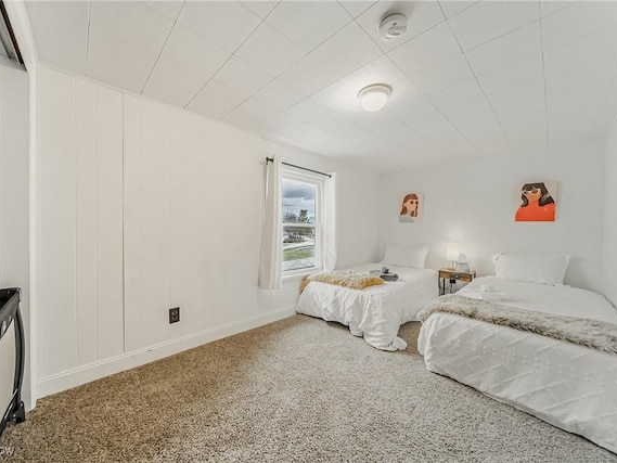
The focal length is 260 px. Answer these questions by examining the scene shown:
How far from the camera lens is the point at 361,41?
1.44 metres

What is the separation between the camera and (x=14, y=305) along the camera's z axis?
1.23m

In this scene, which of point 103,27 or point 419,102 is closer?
point 103,27

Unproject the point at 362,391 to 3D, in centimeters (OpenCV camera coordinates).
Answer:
(37, 110, 176)

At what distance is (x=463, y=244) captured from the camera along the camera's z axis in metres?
3.86

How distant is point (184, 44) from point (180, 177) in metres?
1.07

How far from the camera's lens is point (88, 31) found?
1.35 meters

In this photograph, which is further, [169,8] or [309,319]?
[309,319]

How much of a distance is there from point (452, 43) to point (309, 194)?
2.46 metres

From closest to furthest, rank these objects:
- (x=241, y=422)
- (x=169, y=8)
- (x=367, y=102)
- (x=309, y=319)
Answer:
(x=169, y=8), (x=241, y=422), (x=367, y=102), (x=309, y=319)

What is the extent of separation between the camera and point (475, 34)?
4.54 feet

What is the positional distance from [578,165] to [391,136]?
224cm

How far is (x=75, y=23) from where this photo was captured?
1.29m

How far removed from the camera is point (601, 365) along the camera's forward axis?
4.64 ft

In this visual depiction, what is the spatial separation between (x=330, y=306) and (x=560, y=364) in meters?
1.85

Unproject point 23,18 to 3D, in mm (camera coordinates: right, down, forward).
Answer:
(-1397, -1039, 1211)

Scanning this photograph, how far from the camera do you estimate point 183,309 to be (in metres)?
2.27

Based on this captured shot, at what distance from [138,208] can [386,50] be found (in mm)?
2069

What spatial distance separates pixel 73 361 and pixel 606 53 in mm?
3863

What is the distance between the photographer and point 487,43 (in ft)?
4.78

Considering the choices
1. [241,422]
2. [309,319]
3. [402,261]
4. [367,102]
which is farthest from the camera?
[402,261]

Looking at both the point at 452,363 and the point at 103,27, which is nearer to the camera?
the point at 103,27

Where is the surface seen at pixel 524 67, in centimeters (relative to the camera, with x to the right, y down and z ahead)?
(136, -103, 166)
